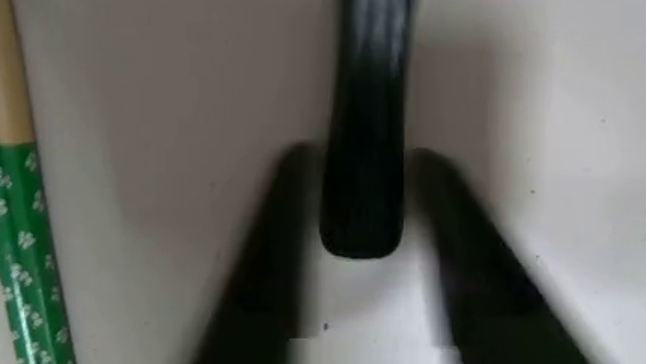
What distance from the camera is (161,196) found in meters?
0.144

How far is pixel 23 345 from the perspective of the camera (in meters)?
0.143

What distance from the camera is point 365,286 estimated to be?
0.505ft

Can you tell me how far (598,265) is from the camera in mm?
153

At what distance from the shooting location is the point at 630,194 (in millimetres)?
145

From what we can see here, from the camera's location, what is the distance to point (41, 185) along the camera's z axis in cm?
13.8

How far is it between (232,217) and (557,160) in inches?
3.79

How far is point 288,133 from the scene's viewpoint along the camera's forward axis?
0.450 feet

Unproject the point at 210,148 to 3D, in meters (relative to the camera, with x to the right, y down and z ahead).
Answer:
(-0.032, -0.009, 0.138)

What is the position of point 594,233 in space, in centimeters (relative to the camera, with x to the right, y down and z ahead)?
(8.4, 1.6, 15.0)

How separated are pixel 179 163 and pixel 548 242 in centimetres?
11.4

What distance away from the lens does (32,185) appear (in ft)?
0.438

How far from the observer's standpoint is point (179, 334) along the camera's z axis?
6.41 inches

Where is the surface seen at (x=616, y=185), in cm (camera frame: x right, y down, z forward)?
(8.7, 0.1, 14.4)
